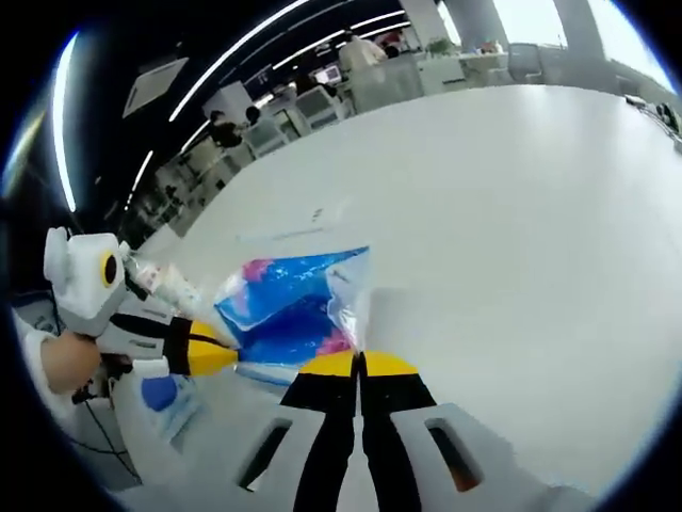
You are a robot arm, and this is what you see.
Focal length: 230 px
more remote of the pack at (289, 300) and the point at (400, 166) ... The point at (400, 166).
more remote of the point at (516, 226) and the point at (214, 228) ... The point at (214, 228).
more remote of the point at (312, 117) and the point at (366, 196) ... The point at (312, 117).
